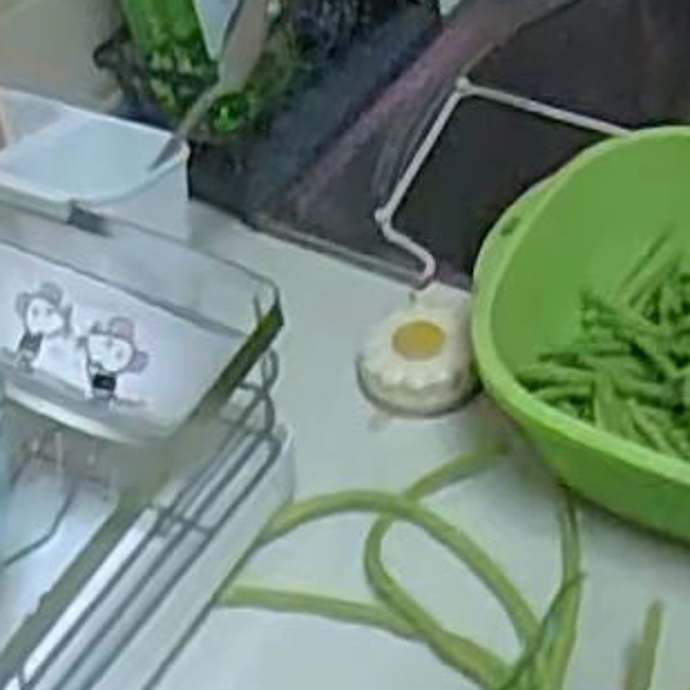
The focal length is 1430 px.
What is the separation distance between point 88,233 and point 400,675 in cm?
24.5

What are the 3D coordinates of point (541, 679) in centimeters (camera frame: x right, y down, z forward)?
(8.2, 13.9, 59.7)

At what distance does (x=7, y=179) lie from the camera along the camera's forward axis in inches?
26.68

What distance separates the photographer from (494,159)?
2.920ft

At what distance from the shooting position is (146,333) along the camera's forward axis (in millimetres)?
564

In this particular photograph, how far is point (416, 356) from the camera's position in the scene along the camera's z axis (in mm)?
721

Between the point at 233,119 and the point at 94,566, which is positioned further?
the point at 233,119

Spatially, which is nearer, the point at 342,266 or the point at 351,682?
the point at 351,682

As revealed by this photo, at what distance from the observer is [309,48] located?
0.862 metres

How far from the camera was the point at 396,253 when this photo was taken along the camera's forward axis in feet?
2.662

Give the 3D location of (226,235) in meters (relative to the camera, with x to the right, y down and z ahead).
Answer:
(-0.065, -0.061, 0.796)

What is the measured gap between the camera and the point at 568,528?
0.654 metres

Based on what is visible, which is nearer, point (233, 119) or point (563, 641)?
point (563, 641)

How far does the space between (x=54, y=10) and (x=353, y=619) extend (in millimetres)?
368

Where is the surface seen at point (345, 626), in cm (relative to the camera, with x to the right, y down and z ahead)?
(0.0, 12.6, 64.7)

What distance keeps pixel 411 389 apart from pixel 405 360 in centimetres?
1.5

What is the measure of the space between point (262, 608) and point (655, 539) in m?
0.182

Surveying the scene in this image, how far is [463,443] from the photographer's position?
0.732 meters

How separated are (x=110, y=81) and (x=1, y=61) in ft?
0.198

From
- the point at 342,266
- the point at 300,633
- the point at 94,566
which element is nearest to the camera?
the point at 94,566

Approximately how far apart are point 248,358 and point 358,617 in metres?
0.134

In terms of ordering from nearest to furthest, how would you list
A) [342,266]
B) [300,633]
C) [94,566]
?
1. [94,566]
2. [300,633]
3. [342,266]

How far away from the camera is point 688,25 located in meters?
1.084
